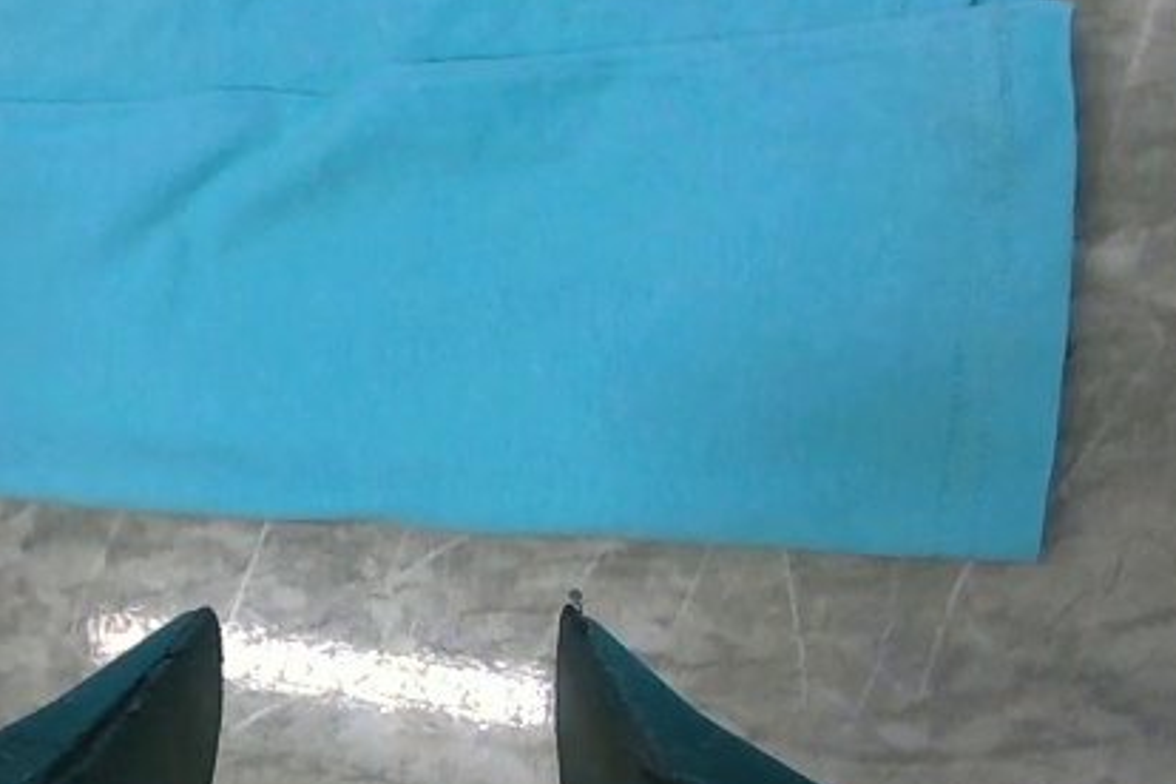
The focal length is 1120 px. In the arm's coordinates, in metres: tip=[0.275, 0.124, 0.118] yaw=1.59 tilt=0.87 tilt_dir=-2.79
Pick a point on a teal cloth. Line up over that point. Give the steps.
Teal cloth: pixel (549, 180)
Going straight down, the gripper lands at: (580, 553)
Gap right in the image ≈ -0.006 m
Gap up in the image ≈ 0.082 m
Image right, in the arm's axes = (cos(yaw), sin(yaw)) = (cos(1.59), sin(1.59)) = (-0.019, 1.000)
Image up, in the arm's axes = (-sin(yaw), cos(yaw)) = (-1.000, -0.019)
Move = gap right * image right + gap up * image up = -0.006 * (-0.019, 1.000) + 0.082 * (-1.000, -0.019) = (-0.082, -0.008) m
Goal = tip + move = (0.275, 0.124) + (-0.082, -0.008) = (0.193, 0.116) m
Length of the move = sqrt((-0.082)^2 + (-0.008)^2) = 0.082 m
Lined up already (within 0.02 m)? 0.082 >= 0.02, so no
